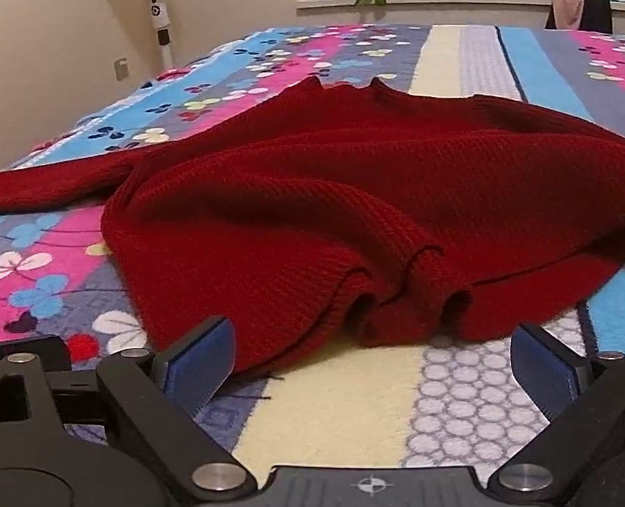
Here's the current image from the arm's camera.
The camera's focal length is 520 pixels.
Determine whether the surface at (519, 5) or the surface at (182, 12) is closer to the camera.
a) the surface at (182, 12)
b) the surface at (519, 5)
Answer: b
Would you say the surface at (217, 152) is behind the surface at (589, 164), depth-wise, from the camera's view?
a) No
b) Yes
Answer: b
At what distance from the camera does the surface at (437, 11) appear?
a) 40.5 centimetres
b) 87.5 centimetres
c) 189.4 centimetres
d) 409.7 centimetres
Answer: c
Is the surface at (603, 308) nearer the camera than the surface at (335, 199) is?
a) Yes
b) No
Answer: a
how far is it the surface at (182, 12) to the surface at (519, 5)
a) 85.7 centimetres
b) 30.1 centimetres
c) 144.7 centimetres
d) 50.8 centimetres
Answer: c
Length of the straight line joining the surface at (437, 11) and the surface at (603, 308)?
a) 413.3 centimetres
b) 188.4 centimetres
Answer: b
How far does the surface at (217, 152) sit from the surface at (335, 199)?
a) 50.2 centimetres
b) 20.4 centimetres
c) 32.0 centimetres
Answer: b
